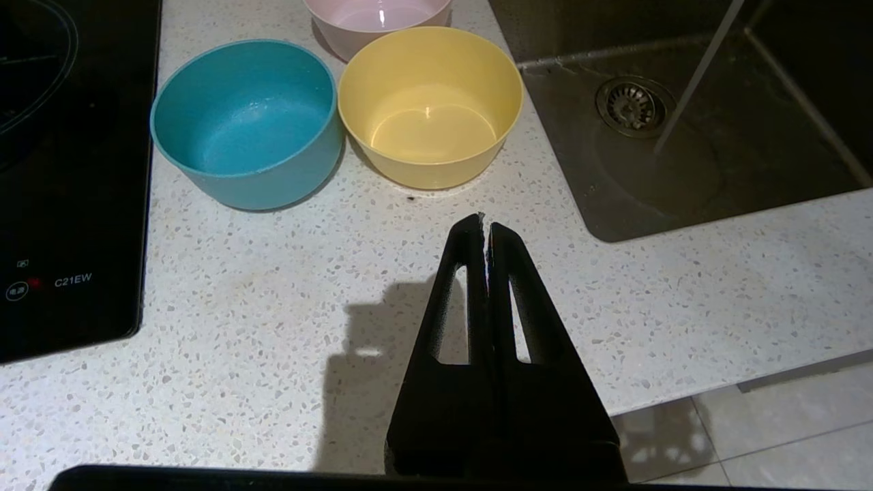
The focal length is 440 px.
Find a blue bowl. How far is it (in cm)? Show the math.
Pixel: (249, 123)
Edge pixels: (231, 43), (261, 211)
Size in the image = sqrt((261 - 231)^2 + (211 - 43)^2) = 171 px
Actual size: about 11.7 cm
Distance = focal length * actual size / size in the image = 440 * 11.7 / 171 = 30.1 cm
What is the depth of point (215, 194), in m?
0.28
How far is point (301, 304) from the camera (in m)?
0.28
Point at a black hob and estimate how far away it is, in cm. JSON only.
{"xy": [69, 171], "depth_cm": 31.9}
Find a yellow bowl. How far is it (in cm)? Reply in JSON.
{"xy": [430, 106], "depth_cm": 34.0}
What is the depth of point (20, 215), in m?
0.30
